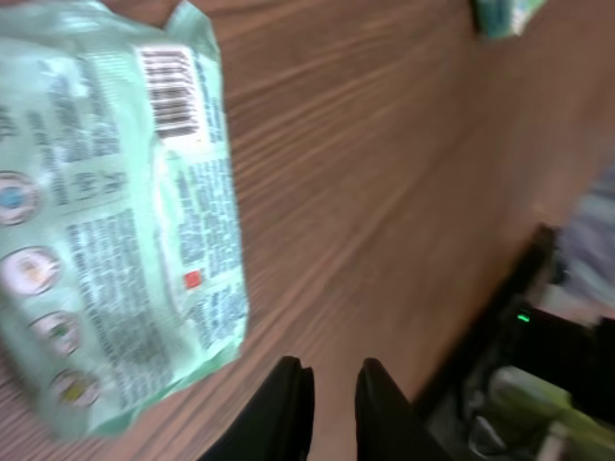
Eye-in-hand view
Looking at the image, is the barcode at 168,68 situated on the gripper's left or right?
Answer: Going by the photo, left.
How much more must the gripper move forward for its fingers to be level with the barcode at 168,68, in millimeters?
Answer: The barcode at 168,68 is 53 millimeters ahead.
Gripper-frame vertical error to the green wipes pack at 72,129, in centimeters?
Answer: Move the gripper 5.0 centimeters up.
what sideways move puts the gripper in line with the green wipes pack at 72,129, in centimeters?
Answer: 6.0 centimeters left, roughly.
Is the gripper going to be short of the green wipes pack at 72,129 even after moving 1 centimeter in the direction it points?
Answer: Yes.
